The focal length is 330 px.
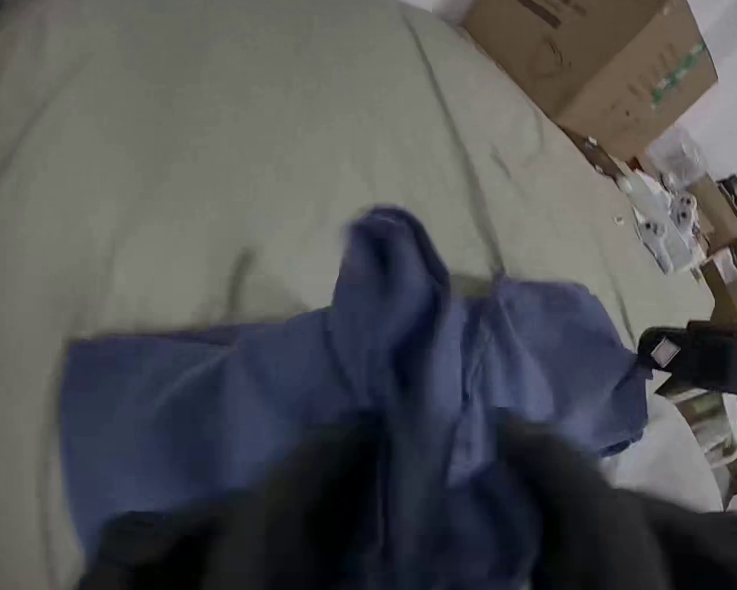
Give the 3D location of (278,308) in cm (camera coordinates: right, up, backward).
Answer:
(-5.6, -0.9, -19.9)

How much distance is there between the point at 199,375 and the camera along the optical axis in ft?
0.473

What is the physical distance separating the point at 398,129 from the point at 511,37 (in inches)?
29.88

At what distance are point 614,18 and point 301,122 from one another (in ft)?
2.555

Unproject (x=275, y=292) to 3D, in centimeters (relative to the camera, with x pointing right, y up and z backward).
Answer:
(-5.9, 0.1, -20.3)

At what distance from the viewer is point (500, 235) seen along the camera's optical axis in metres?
0.314

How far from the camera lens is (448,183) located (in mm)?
323

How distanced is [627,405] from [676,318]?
0.409 metres

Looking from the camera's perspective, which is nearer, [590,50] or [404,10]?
[590,50]

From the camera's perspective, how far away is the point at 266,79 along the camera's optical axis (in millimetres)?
306

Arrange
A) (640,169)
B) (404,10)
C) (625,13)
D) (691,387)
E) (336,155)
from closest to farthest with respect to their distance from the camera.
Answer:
(691,387) < (336,155) < (625,13) < (404,10) < (640,169)

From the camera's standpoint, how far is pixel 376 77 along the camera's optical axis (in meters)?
0.392

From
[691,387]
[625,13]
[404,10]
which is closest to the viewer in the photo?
[691,387]

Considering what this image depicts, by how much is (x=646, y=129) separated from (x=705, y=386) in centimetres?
102.3

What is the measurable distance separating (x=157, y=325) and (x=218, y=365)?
2.14 inches

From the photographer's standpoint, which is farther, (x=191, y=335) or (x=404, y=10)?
(x=404, y=10)

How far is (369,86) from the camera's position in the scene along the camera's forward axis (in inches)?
14.57

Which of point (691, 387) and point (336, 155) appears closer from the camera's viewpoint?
point (691, 387)

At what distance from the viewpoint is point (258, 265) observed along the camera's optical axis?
20.8 centimetres

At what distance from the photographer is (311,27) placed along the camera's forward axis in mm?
417

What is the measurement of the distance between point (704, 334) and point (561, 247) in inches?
8.59

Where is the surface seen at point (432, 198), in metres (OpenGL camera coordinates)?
(0.060, 0.092, -0.301)

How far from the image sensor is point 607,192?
55.2 cm
